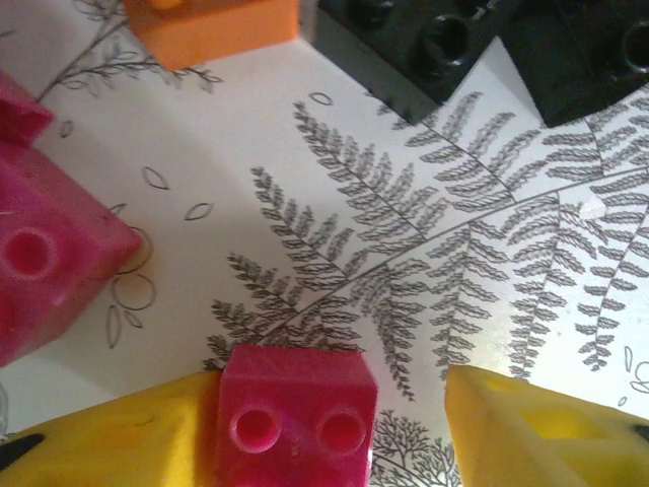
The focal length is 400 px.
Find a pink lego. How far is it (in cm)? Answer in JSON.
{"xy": [296, 406], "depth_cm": 7.6}
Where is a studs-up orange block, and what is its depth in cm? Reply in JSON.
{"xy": [186, 32], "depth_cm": 7.4}
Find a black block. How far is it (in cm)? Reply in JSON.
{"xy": [578, 51], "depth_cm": 7.9}
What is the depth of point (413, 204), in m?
0.097
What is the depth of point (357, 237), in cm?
9.6
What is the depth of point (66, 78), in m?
0.088
